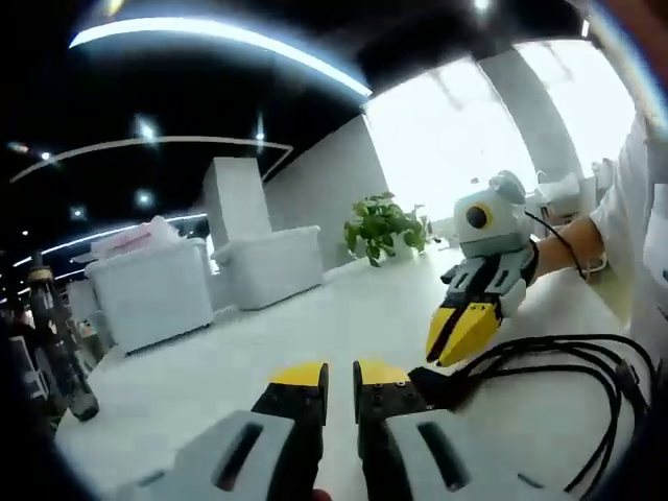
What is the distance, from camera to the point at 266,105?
2.294 metres

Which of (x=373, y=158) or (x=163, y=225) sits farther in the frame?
(x=373, y=158)

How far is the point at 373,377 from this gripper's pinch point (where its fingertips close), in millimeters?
44

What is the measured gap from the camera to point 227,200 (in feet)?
8.611

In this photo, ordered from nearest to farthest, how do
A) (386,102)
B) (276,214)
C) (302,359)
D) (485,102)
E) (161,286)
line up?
(302,359), (161,286), (485,102), (386,102), (276,214)

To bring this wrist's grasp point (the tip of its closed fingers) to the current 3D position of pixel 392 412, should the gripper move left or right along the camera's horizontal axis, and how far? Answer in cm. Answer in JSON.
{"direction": "right", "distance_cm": 2.0}

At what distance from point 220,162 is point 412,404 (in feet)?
11.102

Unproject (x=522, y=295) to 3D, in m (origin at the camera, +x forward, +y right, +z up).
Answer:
(0.131, 0.147, -0.034)

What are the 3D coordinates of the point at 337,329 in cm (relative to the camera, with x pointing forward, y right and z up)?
(35.4, -0.6, -12.6)

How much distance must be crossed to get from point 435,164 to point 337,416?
8.545 ft

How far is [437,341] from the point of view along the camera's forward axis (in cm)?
14.3

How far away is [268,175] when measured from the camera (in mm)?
4179

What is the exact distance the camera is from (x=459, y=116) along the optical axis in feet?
6.093

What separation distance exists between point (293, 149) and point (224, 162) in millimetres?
1310

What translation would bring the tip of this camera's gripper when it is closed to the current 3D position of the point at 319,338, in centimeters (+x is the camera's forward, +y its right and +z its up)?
(20.6, -3.1, -8.4)

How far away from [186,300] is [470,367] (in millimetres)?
684

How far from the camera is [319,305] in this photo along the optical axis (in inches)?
21.96

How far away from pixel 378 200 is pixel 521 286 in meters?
0.945

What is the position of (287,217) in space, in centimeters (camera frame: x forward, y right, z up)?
(405.9, -102.1, 69.2)

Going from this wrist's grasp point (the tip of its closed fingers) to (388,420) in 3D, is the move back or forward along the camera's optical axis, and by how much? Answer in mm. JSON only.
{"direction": "back", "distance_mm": 72}

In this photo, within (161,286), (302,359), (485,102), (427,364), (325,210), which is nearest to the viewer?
(427,364)

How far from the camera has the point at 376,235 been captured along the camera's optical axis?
0.947 meters

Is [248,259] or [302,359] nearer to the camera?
[302,359]

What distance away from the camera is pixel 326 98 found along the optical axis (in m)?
2.486

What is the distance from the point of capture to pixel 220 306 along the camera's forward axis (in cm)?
89.8

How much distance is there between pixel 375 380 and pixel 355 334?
24.0 centimetres

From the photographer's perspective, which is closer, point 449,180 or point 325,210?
point 449,180
